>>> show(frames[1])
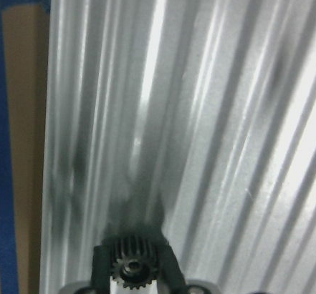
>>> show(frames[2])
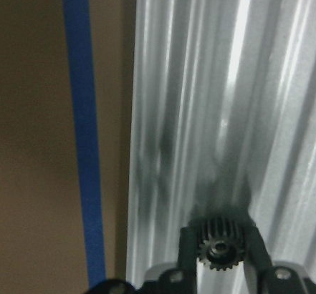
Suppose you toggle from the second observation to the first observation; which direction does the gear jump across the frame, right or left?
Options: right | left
left
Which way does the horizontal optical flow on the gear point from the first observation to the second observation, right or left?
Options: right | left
right
